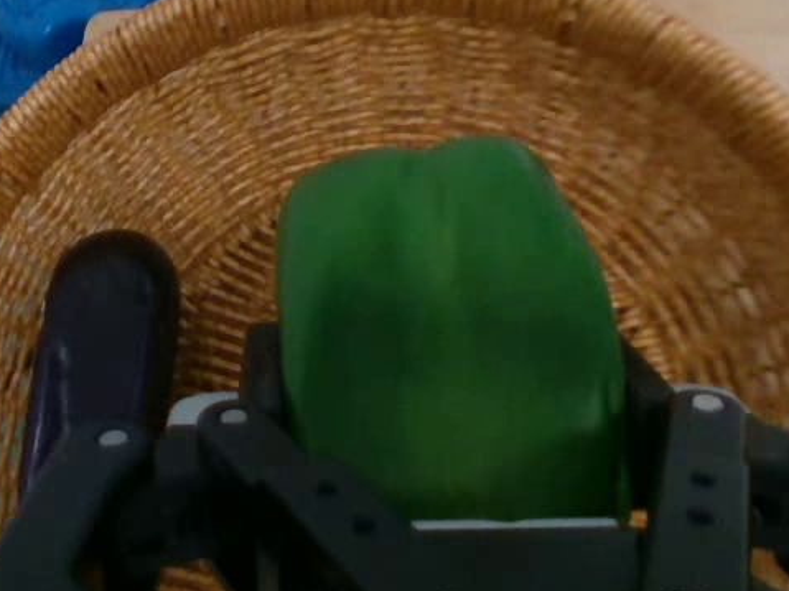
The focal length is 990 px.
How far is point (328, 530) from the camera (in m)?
0.108
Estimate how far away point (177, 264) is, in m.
0.314
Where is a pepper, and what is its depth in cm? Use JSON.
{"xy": [448, 321], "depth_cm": 15.7}
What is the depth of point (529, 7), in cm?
25.6
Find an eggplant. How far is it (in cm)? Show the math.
Pixel: (101, 353)
Edge pixels: (35, 357), (171, 374)
Span in the image = √((171 − 35)² + (374 − 357)²) = 137 px
Real span ≈ 3.8 cm
Distance = focal length × real span ÷ span in the image = 990 × 3.8 ÷ 137 = 27.5 cm
